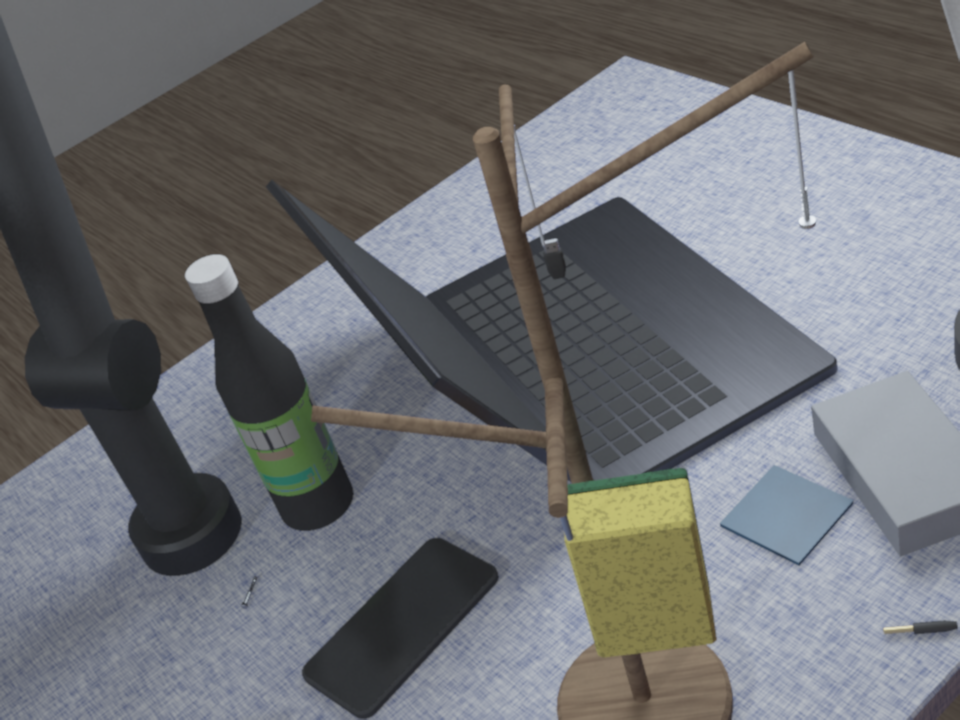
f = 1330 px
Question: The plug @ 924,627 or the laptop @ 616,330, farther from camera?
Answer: the laptop

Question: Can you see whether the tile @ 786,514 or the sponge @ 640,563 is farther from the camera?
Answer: I'd go with the tile.

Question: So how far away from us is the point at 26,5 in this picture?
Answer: 318.2 centimeters or so.

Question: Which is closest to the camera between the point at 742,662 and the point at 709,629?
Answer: The point at 709,629, I think.

